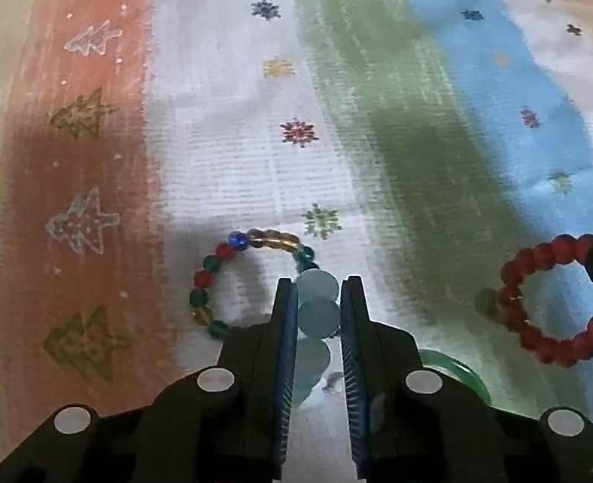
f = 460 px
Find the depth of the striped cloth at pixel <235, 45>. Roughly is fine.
30 cm
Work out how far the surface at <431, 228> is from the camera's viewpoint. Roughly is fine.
27 cm
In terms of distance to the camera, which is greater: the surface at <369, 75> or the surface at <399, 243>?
the surface at <369, 75>
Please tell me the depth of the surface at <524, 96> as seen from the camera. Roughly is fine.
33 cm
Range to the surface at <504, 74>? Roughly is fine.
34 cm
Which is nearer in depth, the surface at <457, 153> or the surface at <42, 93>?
the surface at <42, 93>
